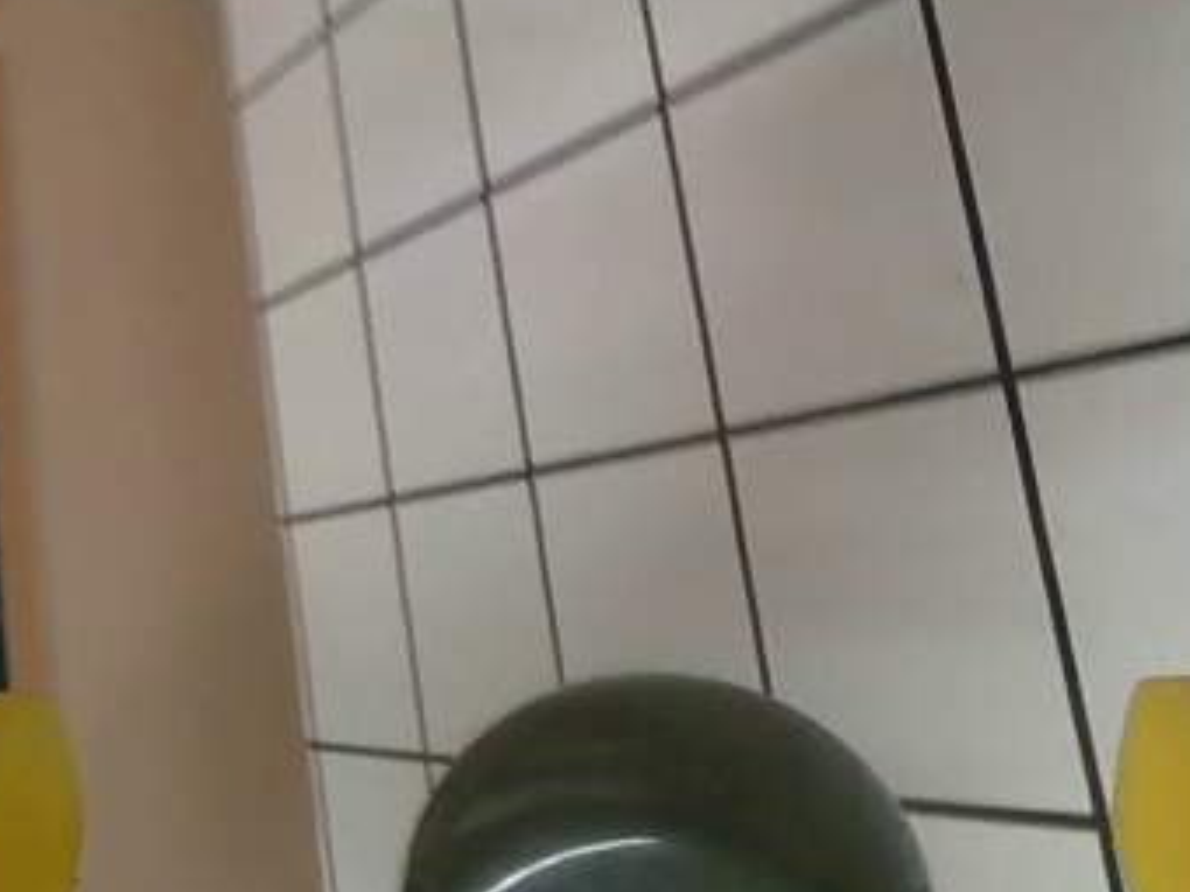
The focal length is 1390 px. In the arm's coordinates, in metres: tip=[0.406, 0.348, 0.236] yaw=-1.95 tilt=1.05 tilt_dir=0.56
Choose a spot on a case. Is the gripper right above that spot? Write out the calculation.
Case: pixel (670, 883)
Where the gripper would land: right of the image
Gap right in the image ≈ -0.018 m
Gap up in the image ≈ -0.018 m
Image right, in the arm's axes = (cos(yaw), sin(yaw)) = (cos(-1.95), sin(-1.95)) = (-0.370, -0.929)
Image up, in the arm's axes = (-sin(yaw), cos(yaw)) = (0.929, -0.370)
Move = gap right * image right + gap up * image up = -0.018 * (-0.370, -0.929) + (-0.018) * (0.929, -0.370) = (-0.010, 0.023) m
New position = tip + move = (0.406, 0.348) + (-0.010, 0.023) = (0.396, 0.371) m
Distance to move = sqrt((-0.010)^2 + 0.023^2) = 0.025 m
Lined up (within 0.02 m)? 0.025 >= 0.02, so no
